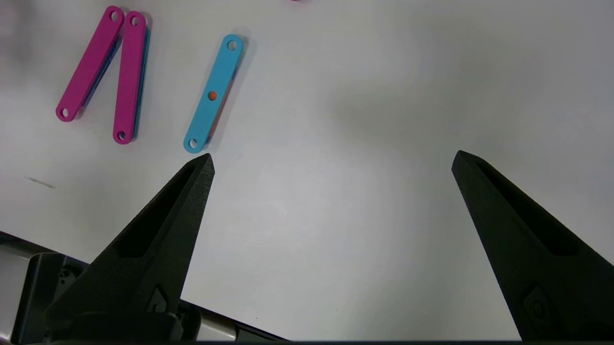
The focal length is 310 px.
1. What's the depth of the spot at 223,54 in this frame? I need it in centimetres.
The depth is 29 cm.
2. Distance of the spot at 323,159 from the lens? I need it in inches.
Approximately 12 in.
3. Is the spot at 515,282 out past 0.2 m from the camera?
nope
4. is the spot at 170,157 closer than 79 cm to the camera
yep
